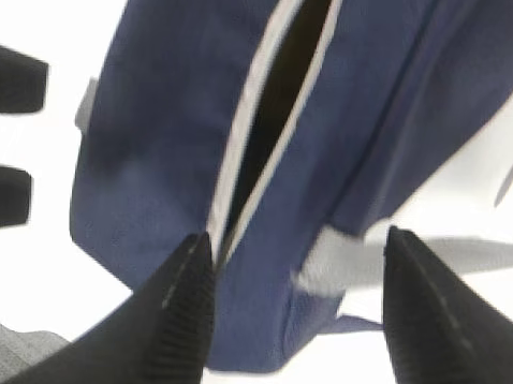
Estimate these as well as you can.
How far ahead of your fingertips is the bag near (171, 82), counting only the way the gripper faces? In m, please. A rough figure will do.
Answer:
0.06 meters
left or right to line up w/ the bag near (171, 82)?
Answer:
left
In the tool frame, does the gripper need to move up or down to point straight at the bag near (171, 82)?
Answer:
up
